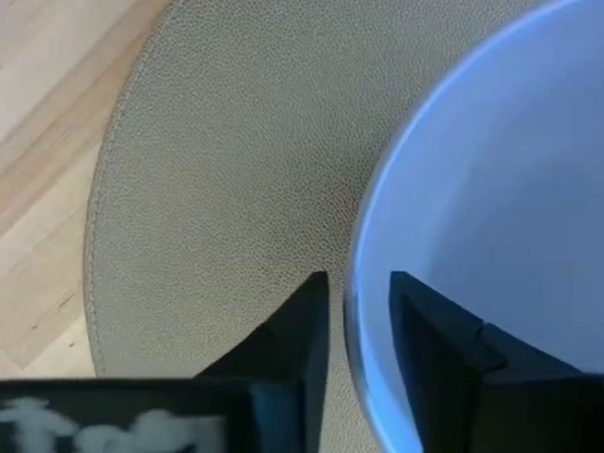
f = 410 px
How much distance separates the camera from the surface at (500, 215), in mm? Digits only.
150

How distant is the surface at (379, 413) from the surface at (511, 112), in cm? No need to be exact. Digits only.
10

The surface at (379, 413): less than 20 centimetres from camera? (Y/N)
Y

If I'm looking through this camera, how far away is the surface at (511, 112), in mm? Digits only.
128

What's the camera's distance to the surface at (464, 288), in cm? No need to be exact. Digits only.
16

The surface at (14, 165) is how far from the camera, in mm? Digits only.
167

